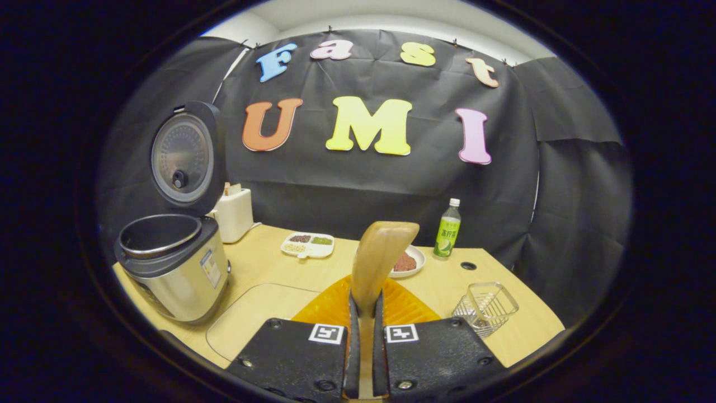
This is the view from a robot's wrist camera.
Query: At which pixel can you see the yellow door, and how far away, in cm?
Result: This image doesn't seem to have a yellow door in it.
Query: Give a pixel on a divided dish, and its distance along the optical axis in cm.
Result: (307, 244), 54 cm
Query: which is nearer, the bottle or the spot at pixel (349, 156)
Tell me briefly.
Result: the bottle
